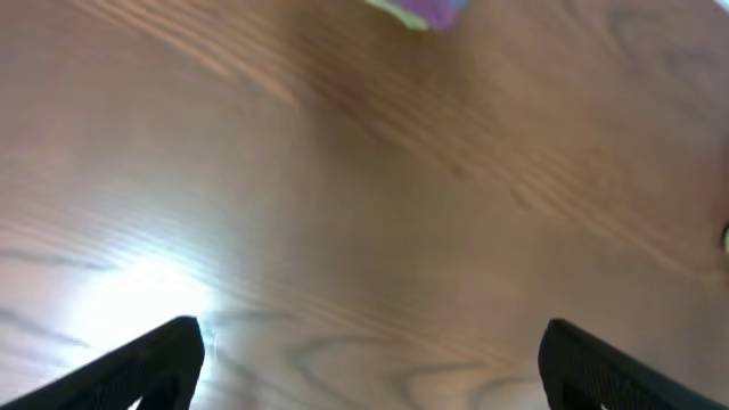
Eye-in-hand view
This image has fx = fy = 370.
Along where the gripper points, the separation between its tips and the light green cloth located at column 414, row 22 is 311 mm.
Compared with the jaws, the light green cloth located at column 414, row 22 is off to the right.
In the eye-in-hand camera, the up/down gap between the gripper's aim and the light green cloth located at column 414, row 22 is 75 mm up.
